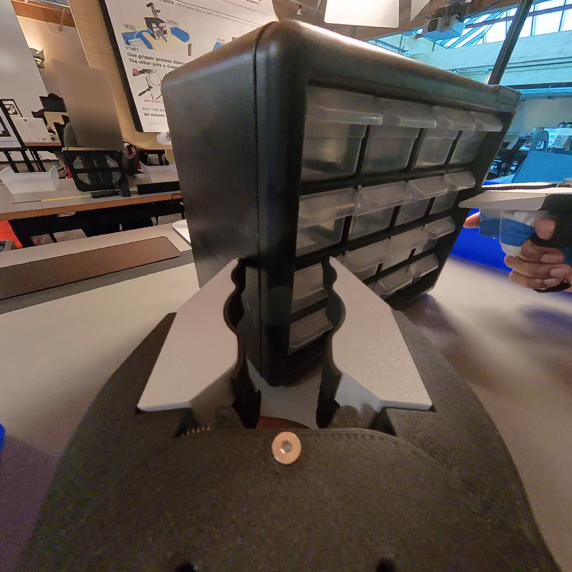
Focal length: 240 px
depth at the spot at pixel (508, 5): 398 cm
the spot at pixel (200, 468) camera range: 5 cm
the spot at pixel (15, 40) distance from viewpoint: 426 cm
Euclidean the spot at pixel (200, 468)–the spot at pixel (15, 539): 17 cm
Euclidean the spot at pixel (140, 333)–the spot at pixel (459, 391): 27 cm
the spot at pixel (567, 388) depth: 21 cm
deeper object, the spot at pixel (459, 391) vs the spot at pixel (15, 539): the spot at pixel (15, 539)
